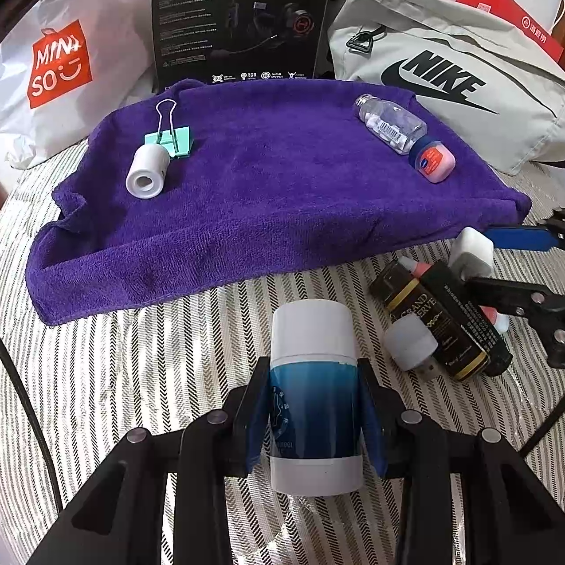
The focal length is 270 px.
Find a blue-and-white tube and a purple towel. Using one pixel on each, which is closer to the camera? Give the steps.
Blue-and-white tube: at (312, 387), depth: about 8.8 cm
Purple towel: at (272, 201), depth: about 16.7 cm
Depths: 8.8 < 16.7
Closer: blue-and-white tube
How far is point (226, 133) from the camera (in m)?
0.201
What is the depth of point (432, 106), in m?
0.243
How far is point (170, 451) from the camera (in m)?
0.064
